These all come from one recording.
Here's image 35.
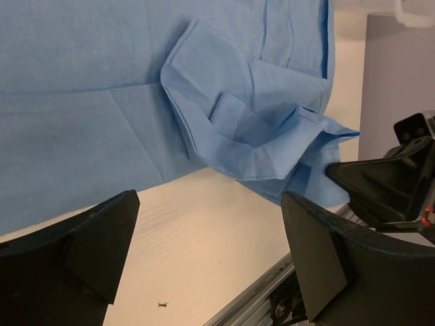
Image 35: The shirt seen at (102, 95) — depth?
about 200 mm
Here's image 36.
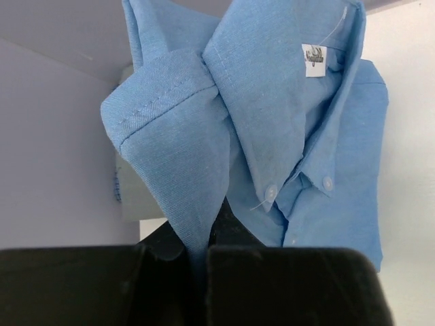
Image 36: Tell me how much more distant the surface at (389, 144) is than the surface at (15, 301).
about 258 mm
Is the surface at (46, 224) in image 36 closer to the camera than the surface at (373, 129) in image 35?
yes
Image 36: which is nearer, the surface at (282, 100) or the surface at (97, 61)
the surface at (282, 100)
